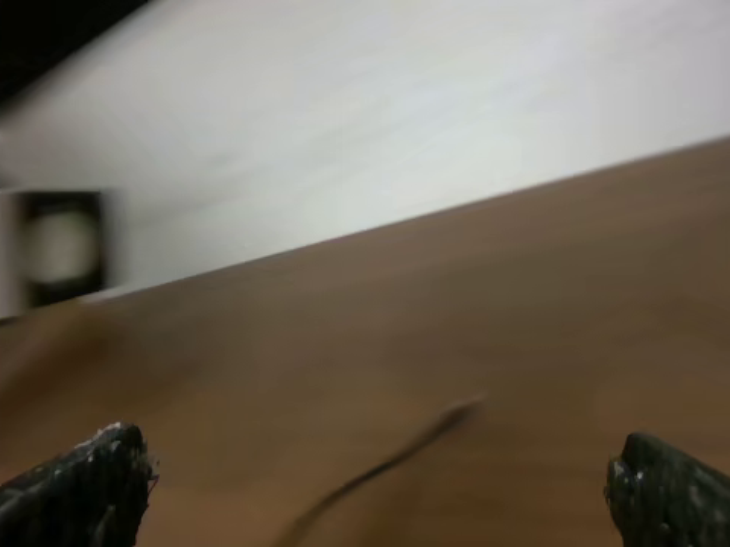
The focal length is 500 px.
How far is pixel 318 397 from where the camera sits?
42.7 cm

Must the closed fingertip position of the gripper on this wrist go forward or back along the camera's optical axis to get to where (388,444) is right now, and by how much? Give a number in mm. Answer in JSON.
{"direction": "forward", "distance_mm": 253}

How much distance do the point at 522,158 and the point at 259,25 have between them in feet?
1.194

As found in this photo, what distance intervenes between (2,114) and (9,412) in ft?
1.647

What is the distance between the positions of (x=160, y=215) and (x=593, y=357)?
2.429 ft

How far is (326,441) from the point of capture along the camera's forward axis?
1.236ft

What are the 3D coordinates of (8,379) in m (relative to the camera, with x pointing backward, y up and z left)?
(-0.833, -0.174, 0.586)

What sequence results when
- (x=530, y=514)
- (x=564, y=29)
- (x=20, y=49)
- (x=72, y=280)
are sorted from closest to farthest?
(x=530, y=514), (x=72, y=280), (x=564, y=29), (x=20, y=49)

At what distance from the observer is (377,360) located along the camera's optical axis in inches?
17.15

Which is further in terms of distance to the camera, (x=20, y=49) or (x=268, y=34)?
(x=20, y=49)

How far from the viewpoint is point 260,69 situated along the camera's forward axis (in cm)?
64.4

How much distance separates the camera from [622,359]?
12.65 inches

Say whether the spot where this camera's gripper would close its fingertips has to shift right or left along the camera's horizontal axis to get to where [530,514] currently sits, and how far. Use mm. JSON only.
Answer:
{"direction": "right", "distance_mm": 85}

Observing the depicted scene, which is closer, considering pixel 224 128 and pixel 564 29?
pixel 564 29

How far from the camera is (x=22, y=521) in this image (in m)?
0.065

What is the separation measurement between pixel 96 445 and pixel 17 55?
3.021 feet

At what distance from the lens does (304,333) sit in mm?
537

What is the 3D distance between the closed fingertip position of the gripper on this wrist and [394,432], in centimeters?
27.3

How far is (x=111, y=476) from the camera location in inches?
3.32

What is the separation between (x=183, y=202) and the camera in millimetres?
818

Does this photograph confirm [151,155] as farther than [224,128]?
Yes

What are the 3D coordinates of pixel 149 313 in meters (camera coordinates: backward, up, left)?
(-0.813, -0.065, 0.347)

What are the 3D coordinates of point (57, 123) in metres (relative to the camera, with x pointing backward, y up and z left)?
(-0.823, 0.245, 0.503)

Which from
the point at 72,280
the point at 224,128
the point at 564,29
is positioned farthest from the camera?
the point at 224,128

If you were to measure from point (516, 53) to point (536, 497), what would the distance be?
1.497 feet

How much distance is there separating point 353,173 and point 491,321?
34.2 cm

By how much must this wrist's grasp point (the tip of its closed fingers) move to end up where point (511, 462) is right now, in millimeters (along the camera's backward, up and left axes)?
(-197, -79, -84)
